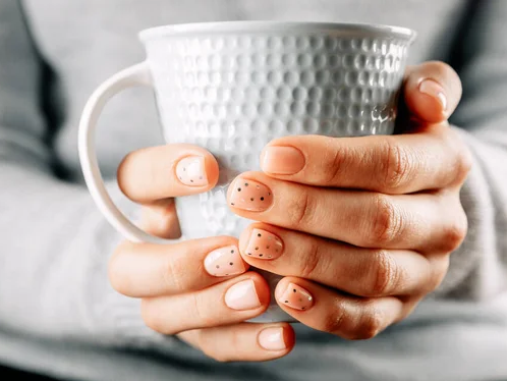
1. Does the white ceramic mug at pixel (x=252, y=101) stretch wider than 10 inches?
No
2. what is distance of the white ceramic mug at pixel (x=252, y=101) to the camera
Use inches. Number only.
11.2
